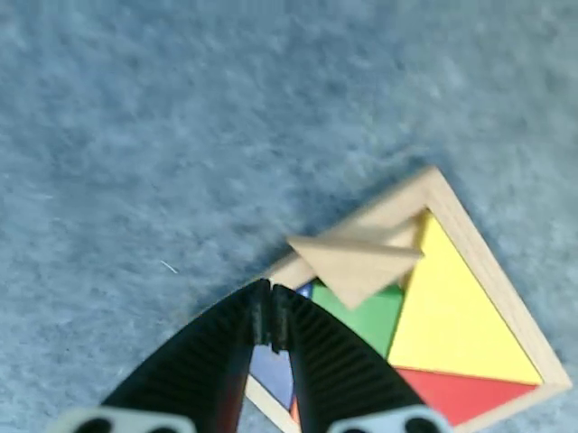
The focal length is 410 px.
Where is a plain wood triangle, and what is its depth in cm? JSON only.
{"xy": [356, 268], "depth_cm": 14.8}
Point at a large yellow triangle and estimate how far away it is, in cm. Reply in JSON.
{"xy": [452, 331], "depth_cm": 16.4}
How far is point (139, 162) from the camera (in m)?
0.148
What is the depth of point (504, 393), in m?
0.177
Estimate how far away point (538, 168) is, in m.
0.147
